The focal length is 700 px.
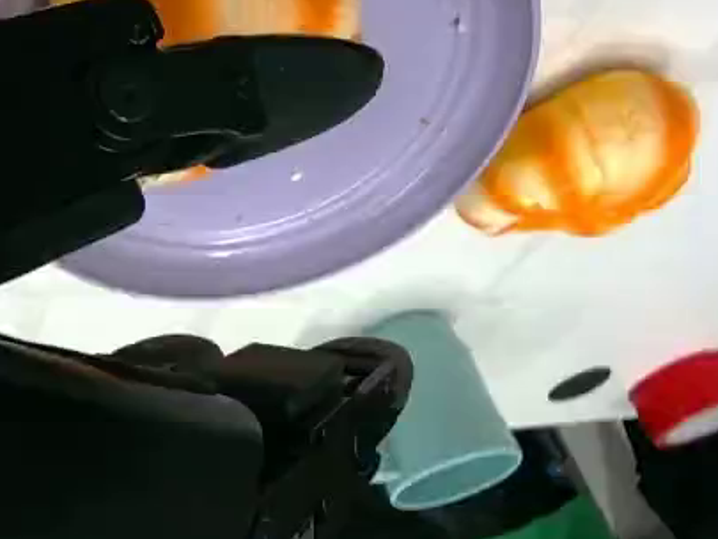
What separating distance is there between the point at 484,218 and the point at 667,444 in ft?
1.49

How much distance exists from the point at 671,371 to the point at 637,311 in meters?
0.15

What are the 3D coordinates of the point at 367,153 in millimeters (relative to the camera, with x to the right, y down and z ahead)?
(3, -49, 294)

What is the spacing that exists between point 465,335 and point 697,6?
244 mm

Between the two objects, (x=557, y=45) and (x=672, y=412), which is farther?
(x=672, y=412)

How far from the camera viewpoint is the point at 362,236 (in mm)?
312

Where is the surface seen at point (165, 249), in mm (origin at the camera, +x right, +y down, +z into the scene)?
(-82, -9, 287)

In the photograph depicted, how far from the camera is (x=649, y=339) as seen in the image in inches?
22.81

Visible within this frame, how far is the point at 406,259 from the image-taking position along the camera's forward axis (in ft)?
1.23

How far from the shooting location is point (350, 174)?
11.81 inches

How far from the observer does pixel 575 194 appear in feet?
0.99

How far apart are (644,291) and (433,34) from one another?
0.32m

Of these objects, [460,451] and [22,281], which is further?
[460,451]

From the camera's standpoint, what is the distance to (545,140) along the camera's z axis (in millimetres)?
292

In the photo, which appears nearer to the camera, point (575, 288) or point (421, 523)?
point (575, 288)

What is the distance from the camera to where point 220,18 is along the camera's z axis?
0.555 ft

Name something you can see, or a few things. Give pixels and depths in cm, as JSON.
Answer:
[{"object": "light blue mug", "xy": [447, 422], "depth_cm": 37.5}, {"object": "lavender plate", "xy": [454, 57], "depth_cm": 26.2}]

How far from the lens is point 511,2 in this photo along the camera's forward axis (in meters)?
0.23
